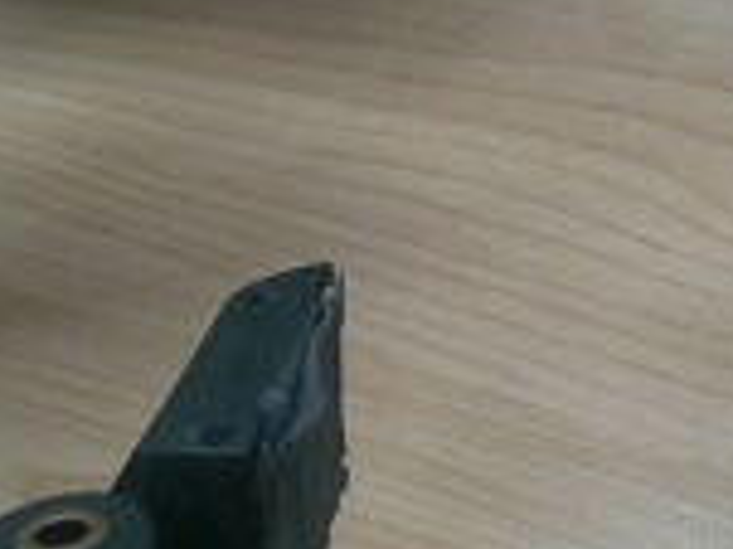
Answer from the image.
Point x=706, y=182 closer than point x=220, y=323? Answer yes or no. No
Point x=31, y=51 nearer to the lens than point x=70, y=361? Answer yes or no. No
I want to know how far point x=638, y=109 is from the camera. 21.5 cm
